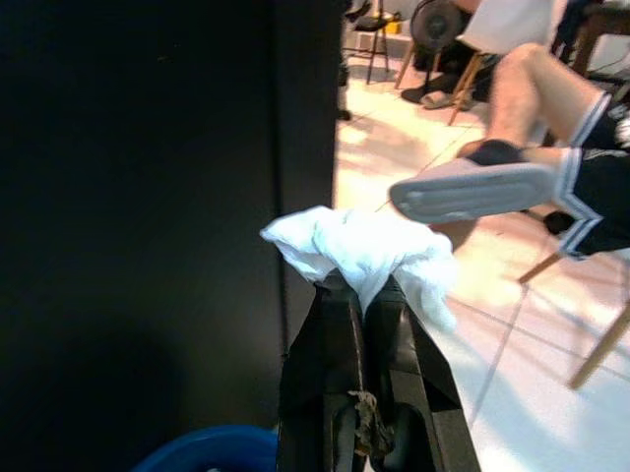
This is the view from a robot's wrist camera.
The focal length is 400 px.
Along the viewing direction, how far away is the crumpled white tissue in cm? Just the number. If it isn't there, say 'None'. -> 9.2
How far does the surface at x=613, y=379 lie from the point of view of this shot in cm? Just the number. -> 94.6
